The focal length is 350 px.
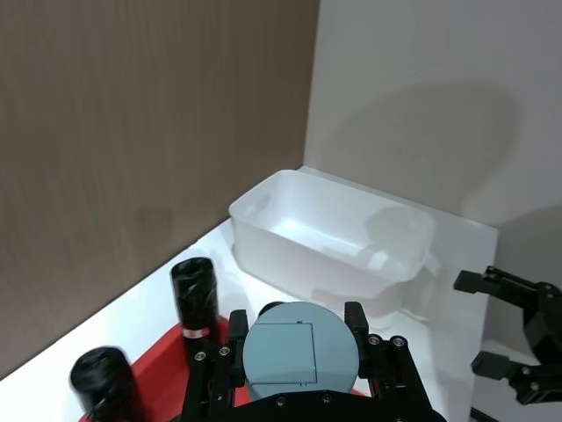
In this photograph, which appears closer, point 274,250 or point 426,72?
point 274,250

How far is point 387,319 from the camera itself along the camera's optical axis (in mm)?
488

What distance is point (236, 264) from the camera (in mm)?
617

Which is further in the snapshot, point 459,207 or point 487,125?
point 459,207

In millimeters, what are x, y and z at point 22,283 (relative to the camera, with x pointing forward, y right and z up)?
(405, -308, -92)

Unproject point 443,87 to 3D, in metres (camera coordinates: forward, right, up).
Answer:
(0.701, 0.327, 0.241)

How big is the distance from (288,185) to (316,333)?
0.534 m

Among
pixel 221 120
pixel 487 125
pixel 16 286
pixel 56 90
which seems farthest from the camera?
pixel 487 125

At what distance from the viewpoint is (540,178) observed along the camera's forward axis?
675mm

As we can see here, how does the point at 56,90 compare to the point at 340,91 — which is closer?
the point at 56,90

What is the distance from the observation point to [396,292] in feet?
1.465

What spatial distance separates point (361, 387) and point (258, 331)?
34.3 cm

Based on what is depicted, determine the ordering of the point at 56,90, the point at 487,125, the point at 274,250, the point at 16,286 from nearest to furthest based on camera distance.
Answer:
1. the point at 56,90
2. the point at 16,286
3. the point at 274,250
4. the point at 487,125

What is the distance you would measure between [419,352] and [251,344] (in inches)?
16.36

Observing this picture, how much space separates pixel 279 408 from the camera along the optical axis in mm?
136

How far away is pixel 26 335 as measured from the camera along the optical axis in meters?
0.432

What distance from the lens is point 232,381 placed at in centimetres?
15.4

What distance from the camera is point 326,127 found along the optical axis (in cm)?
88.1

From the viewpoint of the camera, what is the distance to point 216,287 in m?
0.383

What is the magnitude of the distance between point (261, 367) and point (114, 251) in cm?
42.4

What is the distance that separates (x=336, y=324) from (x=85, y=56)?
393mm

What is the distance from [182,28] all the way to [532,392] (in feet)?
1.752

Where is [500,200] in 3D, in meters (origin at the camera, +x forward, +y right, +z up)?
(0.730, 0.464, 0.012)
